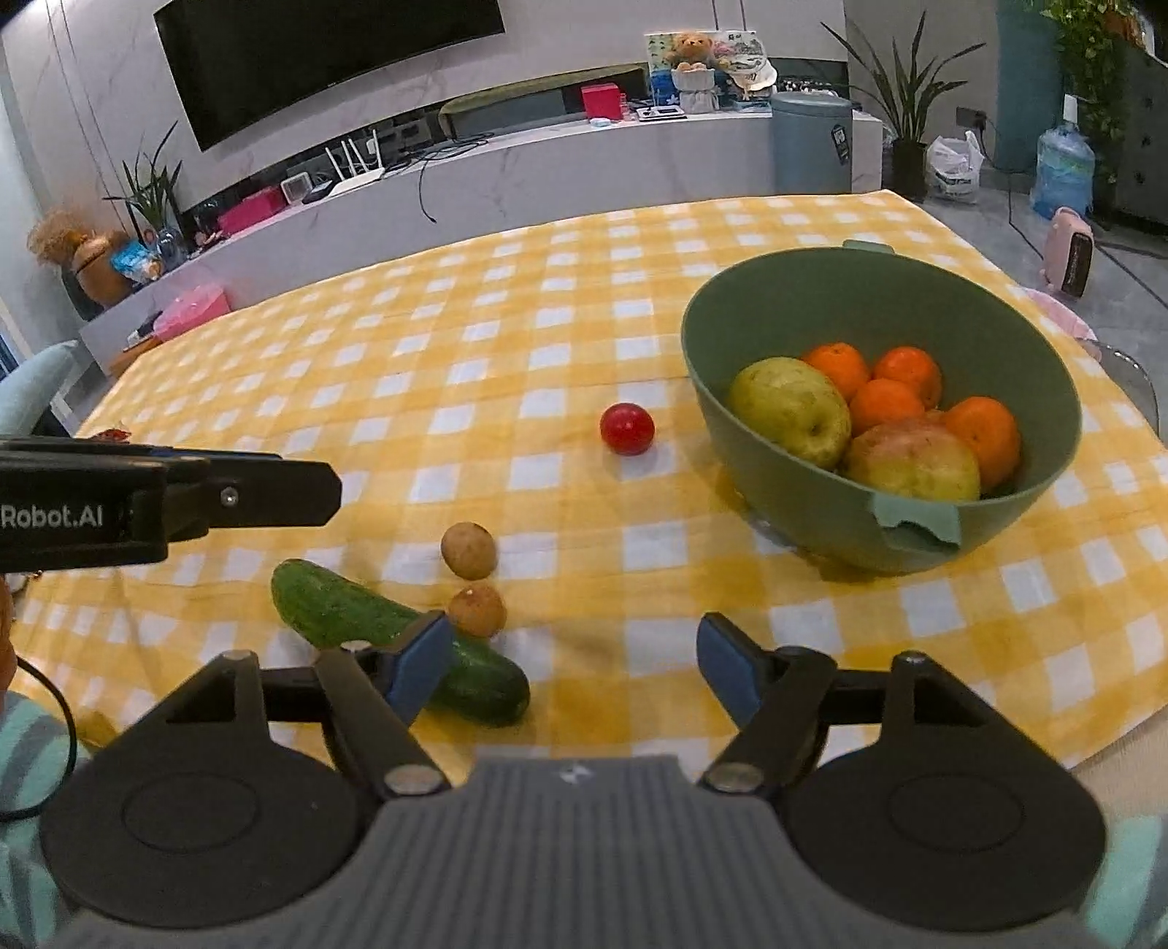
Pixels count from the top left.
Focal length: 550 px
Going by the photo, to move the green cucumber to where the green bowl at column 869, row 298 is, would you go right or left?
1) left
2) right
-> 2) right
Which direction, right or left, gets the small brown round fruit at column 468, row 545 over to the green bowl at column 869, row 298?
1) left
2) right
-> 2) right
Pretend the robot grabs the green cucumber and brings it to the tomato at column 626, row 426. Does the gripper carry it left or right in the frame?
1) right
2) left
-> 1) right
Is the tomato at column 626, row 426 more than 50 millimetres wide?
1) No
2) Yes
-> 1) No
As the frame is displayed, does the tomato at column 626, row 426 sit down or up from the green cucumber?
1) down
2) up
-> 2) up
quick one: in the image, would the green bowl at column 869, row 298 go down or up to get to the small brown round fruit at column 468, row 545?
1) down
2) up
-> 1) down
